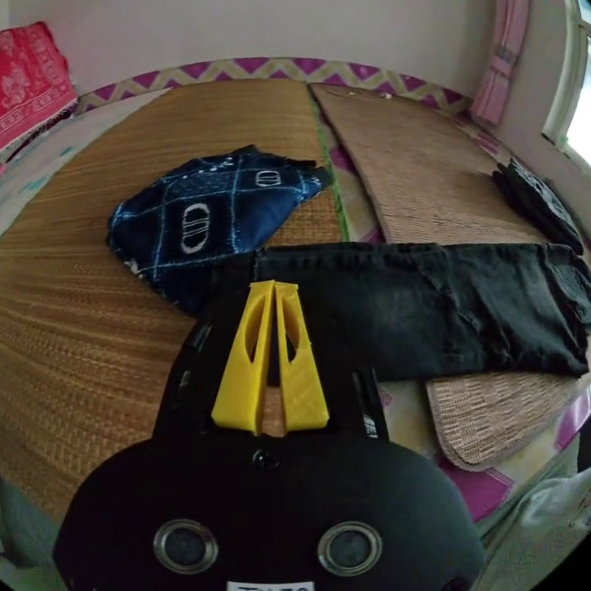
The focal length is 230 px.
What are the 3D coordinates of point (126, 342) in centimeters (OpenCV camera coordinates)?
(-22.4, 6.6, 25.9)

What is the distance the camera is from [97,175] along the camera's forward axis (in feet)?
1.59

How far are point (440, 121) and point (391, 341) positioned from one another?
1.66 m

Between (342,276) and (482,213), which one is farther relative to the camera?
(482,213)

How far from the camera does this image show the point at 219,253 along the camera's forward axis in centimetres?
29.9

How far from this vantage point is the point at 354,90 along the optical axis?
1248 mm

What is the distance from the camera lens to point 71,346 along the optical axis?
241mm

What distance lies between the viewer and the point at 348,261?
345 mm

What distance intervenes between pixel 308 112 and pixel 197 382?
3.475 ft

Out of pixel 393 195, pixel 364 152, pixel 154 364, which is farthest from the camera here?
pixel 364 152

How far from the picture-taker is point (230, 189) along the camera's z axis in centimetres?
34.7

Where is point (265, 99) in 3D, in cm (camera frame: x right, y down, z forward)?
(-12.9, -94.0, 87.7)

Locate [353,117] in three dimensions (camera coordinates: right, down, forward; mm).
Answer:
(270, -762, 822)

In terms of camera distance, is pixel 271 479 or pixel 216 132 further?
pixel 216 132

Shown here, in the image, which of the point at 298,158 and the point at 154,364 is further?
the point at 298,158

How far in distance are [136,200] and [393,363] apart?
50.4cm

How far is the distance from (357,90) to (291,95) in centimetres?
72.3

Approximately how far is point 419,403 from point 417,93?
89.79 inches

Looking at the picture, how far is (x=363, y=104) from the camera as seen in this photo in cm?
100.2

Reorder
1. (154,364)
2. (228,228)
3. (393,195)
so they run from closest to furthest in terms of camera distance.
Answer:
(154,364)
(228,228)
(393,195)

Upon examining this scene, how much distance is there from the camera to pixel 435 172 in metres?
0.61

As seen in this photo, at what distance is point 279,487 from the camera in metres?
0.04

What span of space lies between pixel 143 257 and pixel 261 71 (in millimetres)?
1851
